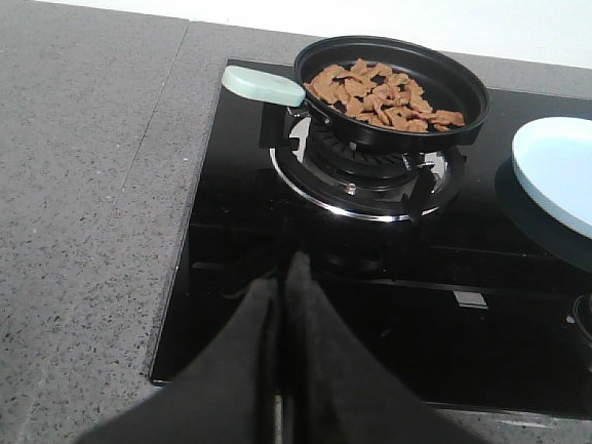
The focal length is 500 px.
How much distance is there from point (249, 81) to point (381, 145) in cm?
10.8

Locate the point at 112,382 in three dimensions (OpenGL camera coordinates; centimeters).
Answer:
(-10.7, -9.3, -29.7)

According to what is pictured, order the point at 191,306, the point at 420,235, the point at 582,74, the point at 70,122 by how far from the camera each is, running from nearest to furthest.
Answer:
the point at 191,306 < the point at 420,235 < the point at 70,122 < the point at 582,74

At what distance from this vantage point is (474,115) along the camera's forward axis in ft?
1.350

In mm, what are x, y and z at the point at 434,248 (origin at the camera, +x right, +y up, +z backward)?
(110, -21, -404)

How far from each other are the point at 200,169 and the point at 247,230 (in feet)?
0.282

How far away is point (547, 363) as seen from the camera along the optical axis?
0.342 metres

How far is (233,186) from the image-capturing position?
42.8 cm

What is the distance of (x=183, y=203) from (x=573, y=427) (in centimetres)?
31.0

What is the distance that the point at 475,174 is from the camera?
19.06 inches

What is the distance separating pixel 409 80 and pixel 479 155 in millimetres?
114

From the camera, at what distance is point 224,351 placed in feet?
0.279

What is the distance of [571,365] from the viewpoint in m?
0.343

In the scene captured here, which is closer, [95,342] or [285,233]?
[95,342]

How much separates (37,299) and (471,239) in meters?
0.326

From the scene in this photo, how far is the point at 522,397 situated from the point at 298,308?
27.1cm

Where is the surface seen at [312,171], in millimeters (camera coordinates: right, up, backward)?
(14, 43, -432)

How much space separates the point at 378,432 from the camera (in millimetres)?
62

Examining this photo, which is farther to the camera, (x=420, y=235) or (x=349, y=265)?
(x=420, y=235)

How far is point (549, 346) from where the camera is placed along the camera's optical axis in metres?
0.351

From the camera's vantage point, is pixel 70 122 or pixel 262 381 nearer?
pixel 262 381

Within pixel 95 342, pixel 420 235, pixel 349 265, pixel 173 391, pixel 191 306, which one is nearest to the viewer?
pixel 173 391

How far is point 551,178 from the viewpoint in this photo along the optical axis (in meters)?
0.482
